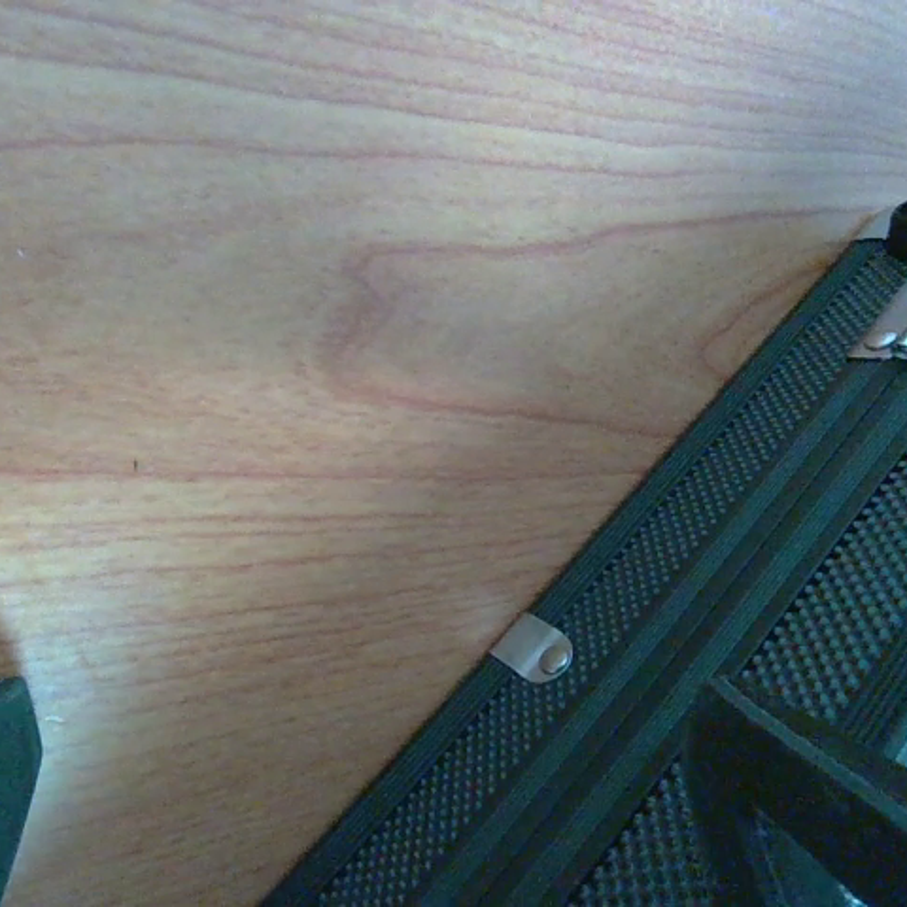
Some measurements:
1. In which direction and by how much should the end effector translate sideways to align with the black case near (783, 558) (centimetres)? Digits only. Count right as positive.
7.3
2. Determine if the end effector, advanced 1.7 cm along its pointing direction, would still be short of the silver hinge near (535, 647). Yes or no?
yes
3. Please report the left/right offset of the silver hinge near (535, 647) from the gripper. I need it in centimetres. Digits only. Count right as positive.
3.3
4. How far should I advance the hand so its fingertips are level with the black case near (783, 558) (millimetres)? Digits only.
35
